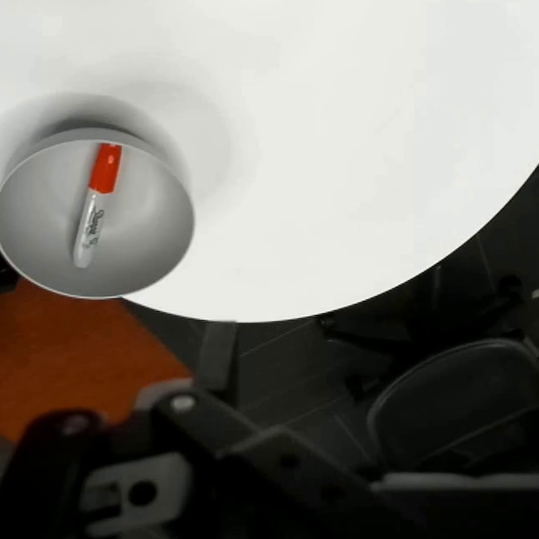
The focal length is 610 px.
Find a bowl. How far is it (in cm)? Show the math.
Location: (139, 257)
Opposite edges: (17, 271), (163, 162)
Span in the image = √((163 − 17)² + (271 − 162)²) = 182 px
Actual span ≈ 16.5 cm
Depth = focal length × actual span ÷ span in the image = 610 × 16.5 ÷ 182 = 55.3 cm
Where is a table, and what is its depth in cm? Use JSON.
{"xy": [372, 159], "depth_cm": 63.0}
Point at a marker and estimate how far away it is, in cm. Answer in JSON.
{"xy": [96, 205], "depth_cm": 55.9}
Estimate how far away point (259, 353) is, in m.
1.918
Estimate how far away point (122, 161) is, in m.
0.566
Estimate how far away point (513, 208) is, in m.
1.730
